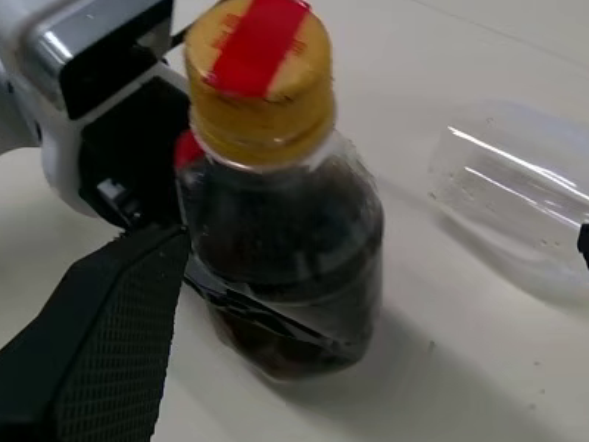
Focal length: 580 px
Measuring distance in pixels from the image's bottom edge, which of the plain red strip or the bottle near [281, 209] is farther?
the plain red strip
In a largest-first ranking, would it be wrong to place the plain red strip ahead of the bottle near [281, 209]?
yes
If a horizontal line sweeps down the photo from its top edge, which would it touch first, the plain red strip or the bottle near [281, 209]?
the plain red strip
